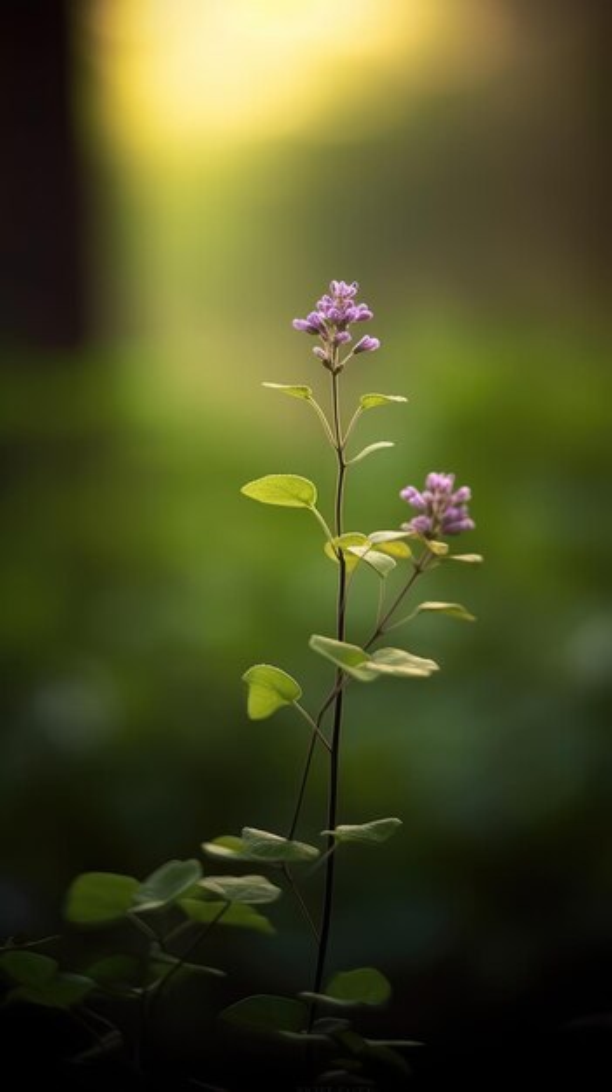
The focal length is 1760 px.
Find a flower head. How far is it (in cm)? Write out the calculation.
Pixel: (337, 325)
Edges: (332, 370), (342, 281)
Size in pixels = √((342 - 332)² + (370 - 281)²) = 90 px
Real size ≈ 2.1 cm
Depth = focal length · real size / size in pixels = 1760 · 2.1 / 90 = 41.1 cm
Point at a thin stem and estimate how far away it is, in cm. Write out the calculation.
Pixel: (337, 707)
Edges: (311, 1021), (337, 377)
Size in pixels = √((337 - 311)² + (1021 - 377)²) = 645 px
Real size ≈ 15.1 cm
Depth = focal length · real size / size in pixels = 1760 · 15.1 / 645 = 41.2 cm
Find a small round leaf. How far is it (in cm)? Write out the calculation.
Pixel: (267, 1014)
Edges: (222, 1012), (307, 1016)
Size in pixels = √((307 - 222)² + (1016 - 1012)²) = 85 px
Real size ≈ 2.0 cm
Depth = focal length · real size / size in pixels = 1760 · 2.0 / 85 = 41.4 cm
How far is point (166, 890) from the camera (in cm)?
40.1
